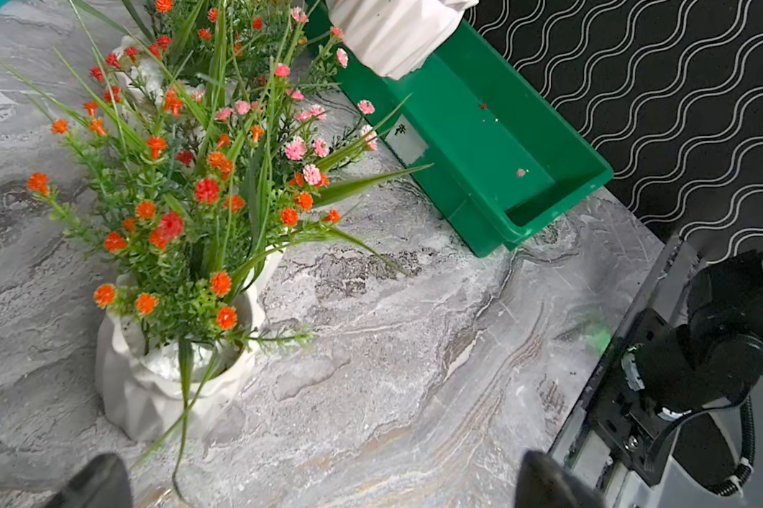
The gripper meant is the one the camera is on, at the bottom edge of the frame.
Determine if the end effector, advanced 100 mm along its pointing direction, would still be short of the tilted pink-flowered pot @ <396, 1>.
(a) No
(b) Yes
b
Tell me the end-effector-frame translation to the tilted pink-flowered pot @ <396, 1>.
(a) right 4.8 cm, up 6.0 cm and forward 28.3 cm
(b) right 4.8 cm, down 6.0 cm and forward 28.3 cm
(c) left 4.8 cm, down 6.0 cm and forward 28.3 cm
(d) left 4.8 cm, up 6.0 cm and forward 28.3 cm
a
